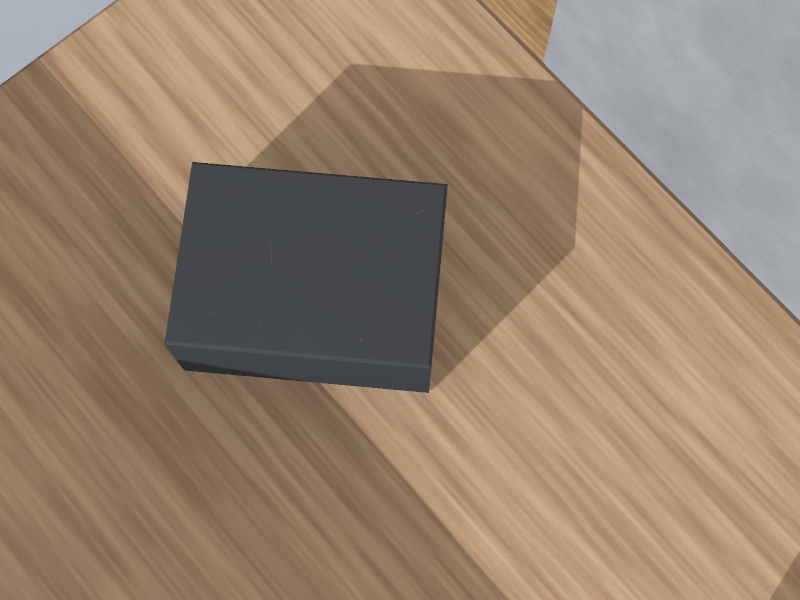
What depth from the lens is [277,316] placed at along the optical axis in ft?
0.954

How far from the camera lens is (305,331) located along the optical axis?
0.290 meters

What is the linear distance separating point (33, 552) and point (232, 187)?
10.4 centimetres

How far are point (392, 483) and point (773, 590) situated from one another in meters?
0.098

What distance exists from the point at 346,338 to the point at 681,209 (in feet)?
0.338

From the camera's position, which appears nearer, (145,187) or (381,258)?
(381,258)

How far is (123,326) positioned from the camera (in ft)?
1.051

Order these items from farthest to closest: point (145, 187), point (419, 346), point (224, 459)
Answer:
point (145, 187)
point (224, 459)
point (419, 346)

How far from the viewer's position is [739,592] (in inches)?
11.85

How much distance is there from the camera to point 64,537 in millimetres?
305

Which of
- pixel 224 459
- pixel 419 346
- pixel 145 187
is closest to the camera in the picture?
pixel 419 346

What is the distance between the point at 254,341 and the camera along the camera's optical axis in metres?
0.289

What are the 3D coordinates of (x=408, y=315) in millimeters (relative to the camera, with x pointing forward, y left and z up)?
(291, -2, -4)

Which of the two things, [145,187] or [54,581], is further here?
[145,187]

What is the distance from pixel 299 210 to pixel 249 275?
20 millimetres

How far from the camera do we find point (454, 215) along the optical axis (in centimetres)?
32.9

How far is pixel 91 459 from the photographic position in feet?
1.019

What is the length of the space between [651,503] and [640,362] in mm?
37

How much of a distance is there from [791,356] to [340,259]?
12.1cm

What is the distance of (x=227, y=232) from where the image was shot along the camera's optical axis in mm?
297

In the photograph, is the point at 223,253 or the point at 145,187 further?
the point at 145,187

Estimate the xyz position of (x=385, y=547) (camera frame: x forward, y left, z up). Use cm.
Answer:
(30.4, 0.4, -6.2)

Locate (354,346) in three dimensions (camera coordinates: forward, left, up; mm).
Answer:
(289, 11, -11)
